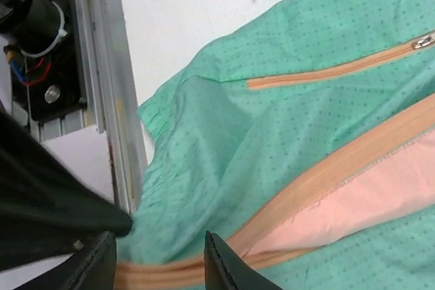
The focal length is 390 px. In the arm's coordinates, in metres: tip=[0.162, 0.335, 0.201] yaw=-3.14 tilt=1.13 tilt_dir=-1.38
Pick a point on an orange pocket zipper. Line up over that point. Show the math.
Orange pocket zipper: at (354, 66)
Spot straight below the gripper: (251, 259)
Error right in the image ≈ 0.089 m
Error up in the image ≈ 0.151 m
Image right, in the arm's axes = (cos(yaw), sin(yaw)) = (cos(-3.14), sin(-3.14)) = (-1.000, -0.002)
Image up, in the arm's axes = (-sin(yaw), cos(yaw)) = (0.002, -1.000)
Move = error right × image right + error up × image up = 0.089 × (-1.000, -0.002) + 0.151 × (0.002, -1.000) = (-0.089, -0.151) m
New position = tip + move = (0.162, 0.335) + (-0.089, -0.151) = (0.073, 0.184) m
Length of the move = √((-0.089)² + (-0.151)²) = 0.175 m
Already lined up (within 0.02 m)? 0.175 ≥ 0.02, so no
